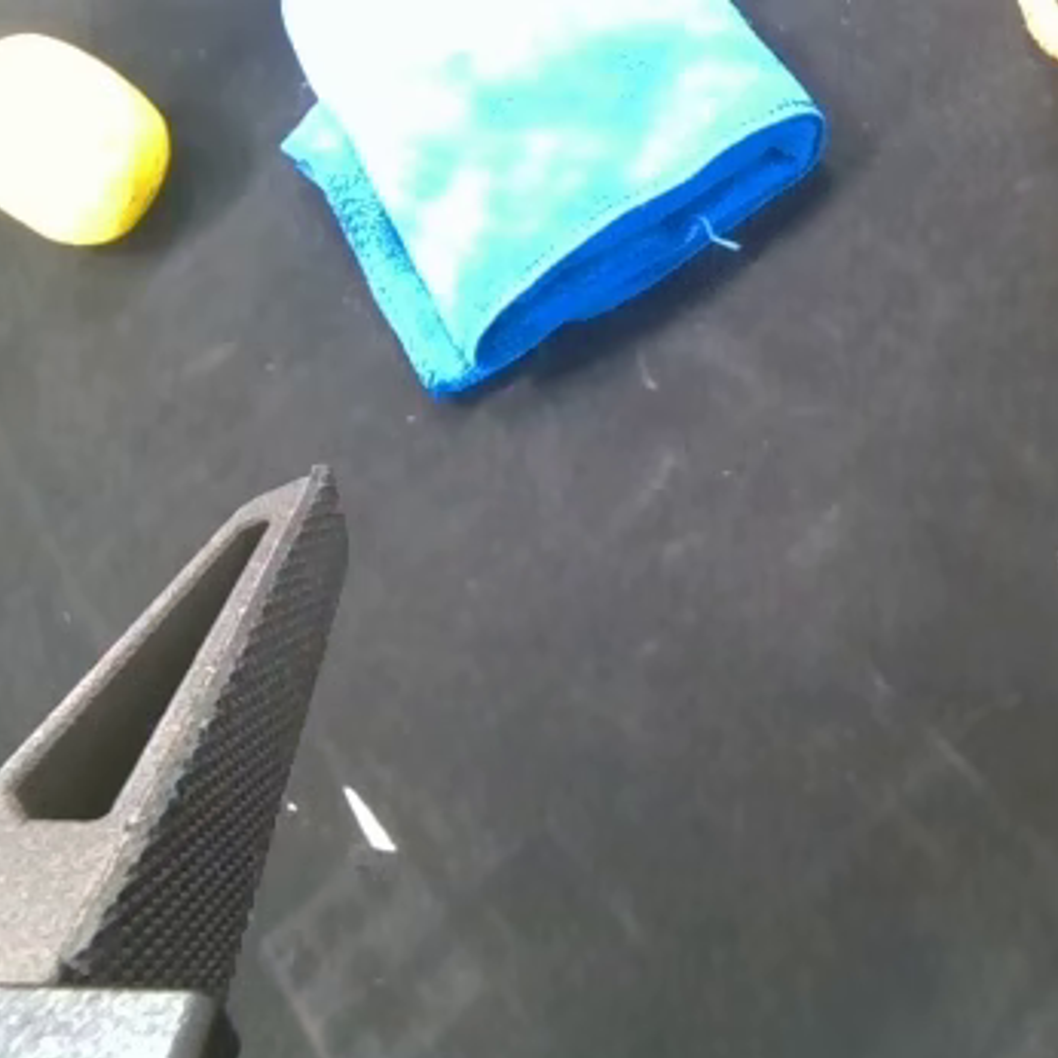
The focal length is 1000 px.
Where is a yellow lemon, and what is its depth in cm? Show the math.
Position in the image: (56, 133)
Opposite edges: (7, 209), (104, 64)
Apparent span = sqrt((104 - 7)^2 + (209 - 64)^2) = 174 px
Real span ≈ 6.0 cm
Distance = focal length * real span / apparent span = 1000 * 6.0 / 174 = 34.5 cm
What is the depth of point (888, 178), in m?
0.262
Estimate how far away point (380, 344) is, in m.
0.303
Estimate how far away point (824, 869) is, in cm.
21.4
